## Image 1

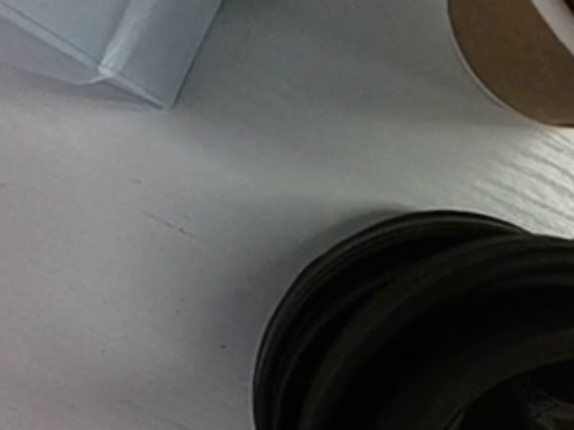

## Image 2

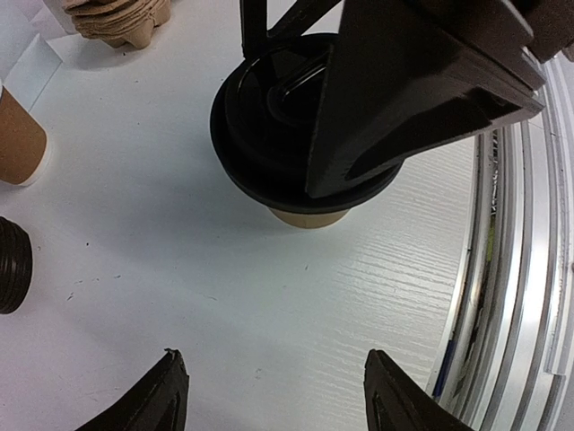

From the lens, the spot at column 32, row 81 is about 0.263 m away.
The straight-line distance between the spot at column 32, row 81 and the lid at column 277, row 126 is 0.356 m.
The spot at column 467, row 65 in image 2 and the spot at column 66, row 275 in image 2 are 0.277 m apart.
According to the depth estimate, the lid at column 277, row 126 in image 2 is 0.113 m from the camera.
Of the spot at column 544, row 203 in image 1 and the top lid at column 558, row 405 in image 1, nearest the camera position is the top lid at column 558, row 405 in image 1.
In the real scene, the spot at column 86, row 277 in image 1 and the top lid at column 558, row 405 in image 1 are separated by 0.126 m, point to point.
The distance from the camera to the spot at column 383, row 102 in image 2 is 0.048 m.
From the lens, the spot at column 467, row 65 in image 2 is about 0.032 m away.
